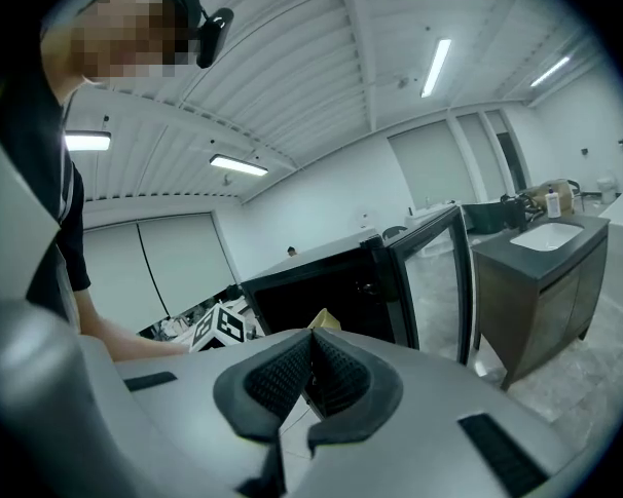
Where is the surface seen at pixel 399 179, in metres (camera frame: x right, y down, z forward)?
(1.877, -1.513, 2.914)

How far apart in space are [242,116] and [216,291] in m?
3.421

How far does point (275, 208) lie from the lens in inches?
157.92

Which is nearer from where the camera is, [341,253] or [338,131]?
[341,253]

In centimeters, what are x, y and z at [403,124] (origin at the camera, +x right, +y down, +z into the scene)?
(204.7, -282.3, 264.4)

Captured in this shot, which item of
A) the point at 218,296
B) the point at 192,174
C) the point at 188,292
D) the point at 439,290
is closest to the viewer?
the point at 439,290

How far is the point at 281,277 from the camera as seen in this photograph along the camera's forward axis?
36.5 cm

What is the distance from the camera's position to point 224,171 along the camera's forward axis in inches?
109.16

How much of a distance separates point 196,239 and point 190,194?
1027 millimetres

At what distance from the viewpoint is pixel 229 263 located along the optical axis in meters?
3.716

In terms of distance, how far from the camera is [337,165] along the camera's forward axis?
3299 millimetres

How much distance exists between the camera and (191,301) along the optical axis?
2.654 meters

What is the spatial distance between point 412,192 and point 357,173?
4.224ft

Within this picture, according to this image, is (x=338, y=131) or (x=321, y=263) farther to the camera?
(x=338, y=131)

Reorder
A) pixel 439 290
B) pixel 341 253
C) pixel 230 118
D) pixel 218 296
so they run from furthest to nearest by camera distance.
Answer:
pixel 218 296 → pixel 230 118 → pixel 439 290 → pixel 341 253

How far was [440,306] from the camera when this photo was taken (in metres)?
0.365

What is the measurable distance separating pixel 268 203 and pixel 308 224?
4.215ft

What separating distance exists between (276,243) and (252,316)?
6.455ft

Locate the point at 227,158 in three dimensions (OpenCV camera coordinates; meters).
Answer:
(-1.202, -1.294, 1.908)

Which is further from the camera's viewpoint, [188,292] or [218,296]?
[218,296]

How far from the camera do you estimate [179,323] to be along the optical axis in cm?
210.6

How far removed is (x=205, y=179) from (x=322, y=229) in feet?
9.110

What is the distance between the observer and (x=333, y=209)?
11.504ft
